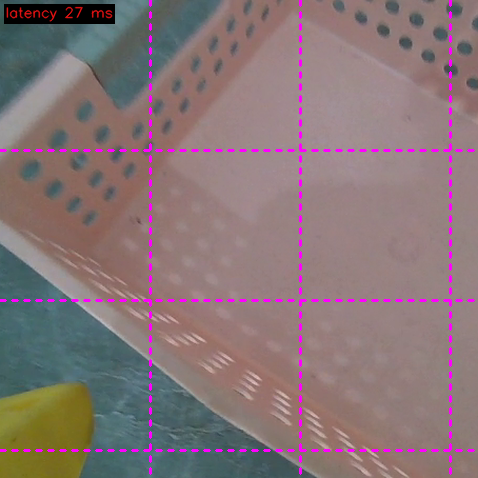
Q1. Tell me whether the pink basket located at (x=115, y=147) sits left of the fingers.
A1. Yes

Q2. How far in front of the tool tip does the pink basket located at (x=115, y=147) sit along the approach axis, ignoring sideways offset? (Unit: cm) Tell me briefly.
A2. The pink basket located at (x=115, y=147): 11.8 cm.

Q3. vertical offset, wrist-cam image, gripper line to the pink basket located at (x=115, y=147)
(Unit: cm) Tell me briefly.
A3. Shift 3.3 cm up to line up.

